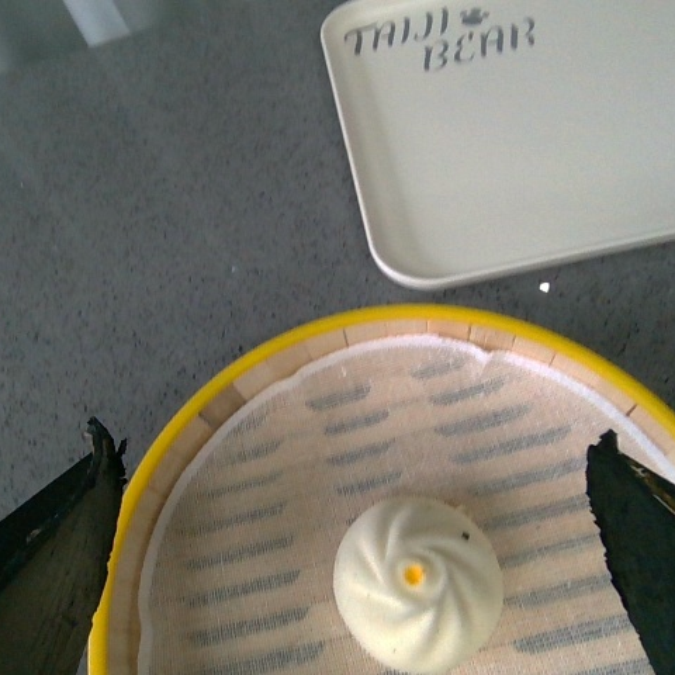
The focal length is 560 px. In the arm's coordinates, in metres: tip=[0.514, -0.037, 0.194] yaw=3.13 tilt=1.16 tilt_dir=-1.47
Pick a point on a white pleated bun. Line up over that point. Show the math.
White pleated bun: pixel (419, 582)
Spot straight below the gripper: (391, 589)
Offset right in the image ≈ 0.010 m
Offset up in the image ≈ 0.002 m
Image right, in the arm's axes = (cos(yaw), sin(yaw)) = (cos(3.13), sin(3.13)) = (-1.000, 0.012)
Image up, in the arm's axes = (-sin(yaw), cos(yaw)) = (-0.012, -1.000)
Move = offset right · image right + offset up · image up = 0.010 · (-1.000, 0.012) + 0.002 · (-0.012, -1.000) = (-0.010, -0.002) m
Goal = tip + move = (0.514, -0.037) + (-0.010, -0.002) = (0.504, -0.039) m
Length of the move = √((-0.010)² + (-0.002)²) = 0.010 m
Already lined up (within 0.02 m)? 0.010 < 0.02, so yes
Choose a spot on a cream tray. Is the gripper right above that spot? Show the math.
Cream tray: pixel (551, 142)
Spot straight below the gripper: (391, 589)
Offset right in the image ≈ 0.118 m
Offset up in the image ≈ 0.259 m
Image right, in the arm's axes = (cos(yaw), sin(yaw)) = (cos(3.13), sin(3.13)) = (-1.000, 0.012)
Image up, in the arm's axes = (-sin(yaw), cos(yaw)) = (-0.012, -1.000)
Move = offset right · image right + offset up · image up = 0.118 · (-1.000, 0.012) + 0.259 · (-0.012, -1.000) = (-0.121, -0.258) m
Goal = tip + move = (0.514, -0.037) + (-0.121, -0.258) = (0.393, -0.295) m
Length of the move = √((-0.121)² + (-0.258)²) = 0.285 m
Lined up (within 0.02 m)? 0.285 ≥ 0.02, so no
